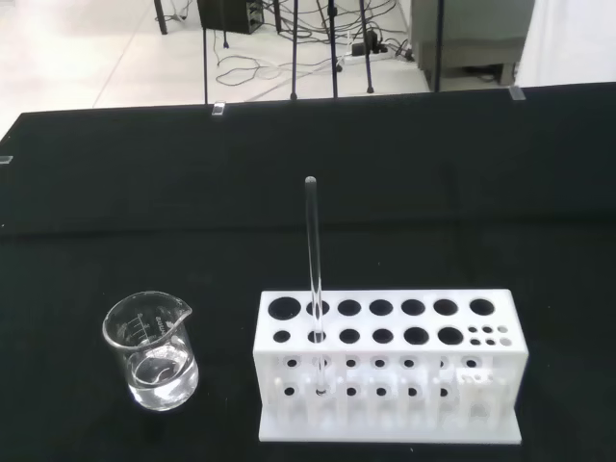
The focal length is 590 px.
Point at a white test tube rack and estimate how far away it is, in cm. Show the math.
Position in the image: (388, 365)
Edge pixels: (255, 366), (525, 366)
Span in pixels = 525 - 255 = 270 px
True span ≈ 22.5 cm
Depth = focal length · true span / span in pixels = 590 · 22.5 / 270 = 49.2 cm
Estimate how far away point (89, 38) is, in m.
3.06
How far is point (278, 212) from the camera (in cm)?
77.8
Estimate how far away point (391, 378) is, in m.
0.51
